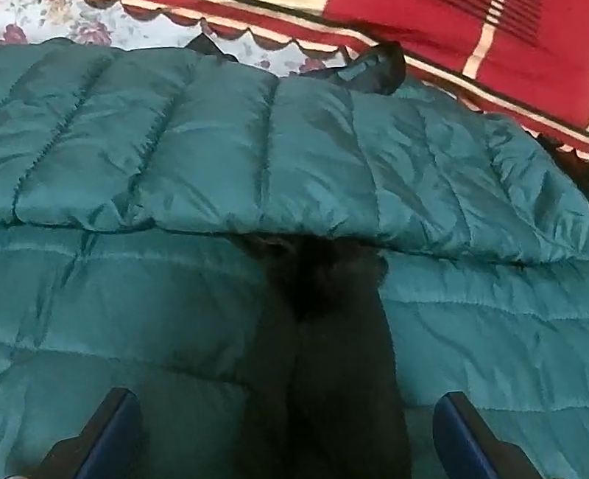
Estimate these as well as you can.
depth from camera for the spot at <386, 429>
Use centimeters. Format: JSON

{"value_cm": 13.2}

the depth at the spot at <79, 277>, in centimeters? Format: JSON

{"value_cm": 15.4}

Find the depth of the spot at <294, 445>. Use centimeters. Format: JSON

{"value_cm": 12.6}

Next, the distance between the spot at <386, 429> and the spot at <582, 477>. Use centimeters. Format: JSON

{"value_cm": 8.7}

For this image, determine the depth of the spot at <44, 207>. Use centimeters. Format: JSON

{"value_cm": 16.1}

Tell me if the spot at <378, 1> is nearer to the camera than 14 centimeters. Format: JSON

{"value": false}

